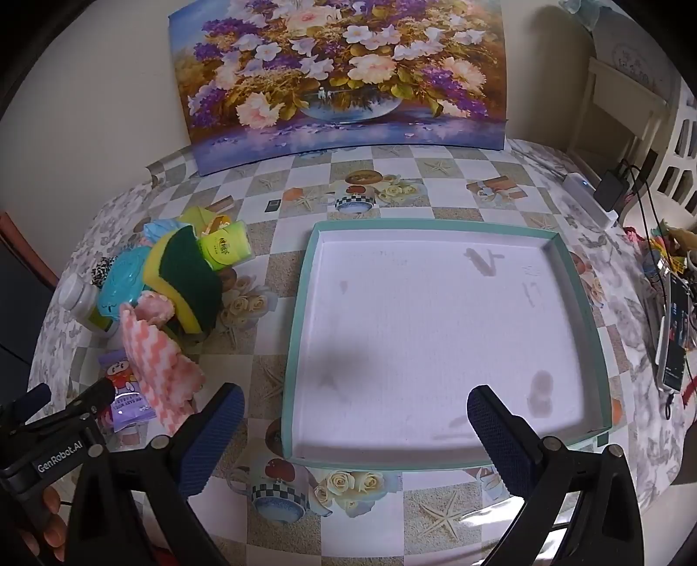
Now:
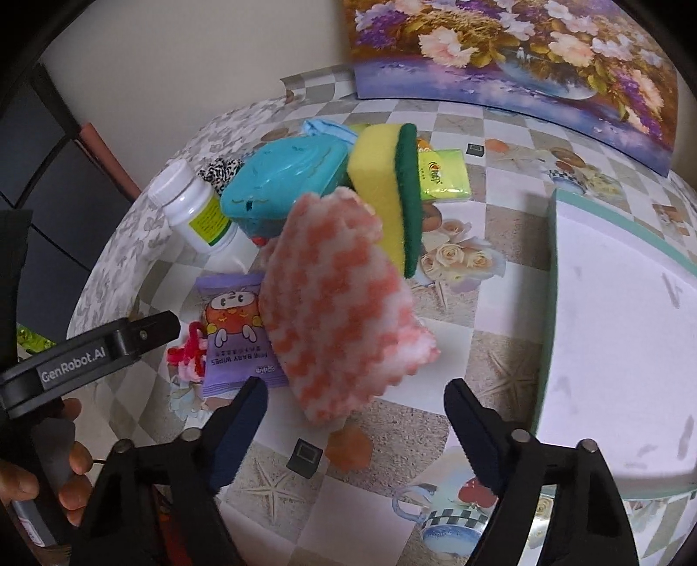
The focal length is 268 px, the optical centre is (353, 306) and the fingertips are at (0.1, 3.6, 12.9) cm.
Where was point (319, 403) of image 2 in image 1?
[168, 420]
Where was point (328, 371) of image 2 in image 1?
[166, 400]
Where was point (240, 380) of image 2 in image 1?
[133, 418]
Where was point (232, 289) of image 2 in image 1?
[118, 360]
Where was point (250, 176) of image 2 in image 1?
[109, 286]
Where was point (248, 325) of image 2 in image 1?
[128, 381]
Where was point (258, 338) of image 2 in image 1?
[135, 388]
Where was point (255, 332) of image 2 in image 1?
[133, 385]
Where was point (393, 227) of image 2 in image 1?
[179, 304]
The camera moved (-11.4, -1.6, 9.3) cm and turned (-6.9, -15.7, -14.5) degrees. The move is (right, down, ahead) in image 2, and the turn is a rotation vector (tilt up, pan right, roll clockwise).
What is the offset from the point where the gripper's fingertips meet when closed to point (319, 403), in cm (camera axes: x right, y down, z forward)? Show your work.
Match in image 1: (168, 420)
Lens distortion: too large to triangulate
Estimated depth ≈ 15.1 cm
Right of the camera ≈ -2.0 cm
Down from the camera ≈ 5.8 cm
From the fingertips = (right, down, depth) − fingertips = (-2.0, 5.8, 15.1) − (0.1, 3.6, 12.9) = (-2.1, 2.2, 2.2) cm
If I closed now, would that point be between the fingertips? no
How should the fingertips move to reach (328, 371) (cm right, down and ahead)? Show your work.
Match in image 1: (166, 400)
Lens distortion: too large to triangulate
Estimated depth ≈ 13.7 cm
Right of the camera = (x − centre x) × depth ÷ focal length = (328 − 353) × 13.7 ÷ 268 = -1.3 cm
Down from the camera = (y − centre y) × depth ÷ focal length = (371 − 306) × 13.7 ÷ 268 = 3.3 cm
From the fingertips = (right, down, depth) − fingertips = (-1.3, 3.3, 13.7) − (0.1, 3.6, 12.9) = (-1.4, -0.3, 0.8) cm
If I closed now, would that point be between the fingertips? maybe
